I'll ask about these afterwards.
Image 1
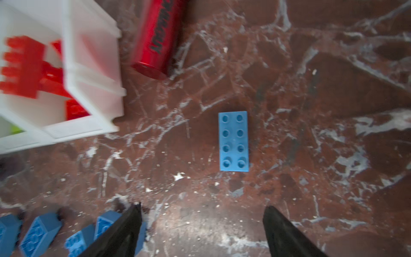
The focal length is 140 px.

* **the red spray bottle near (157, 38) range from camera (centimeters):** 16
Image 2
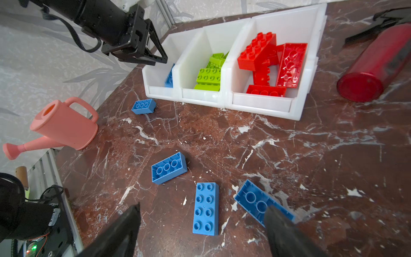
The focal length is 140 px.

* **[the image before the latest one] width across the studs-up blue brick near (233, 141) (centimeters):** 3
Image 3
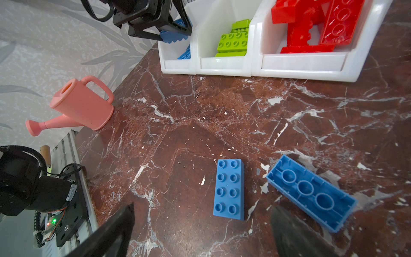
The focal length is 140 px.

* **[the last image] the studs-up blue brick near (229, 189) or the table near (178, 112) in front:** studs-up blue brick
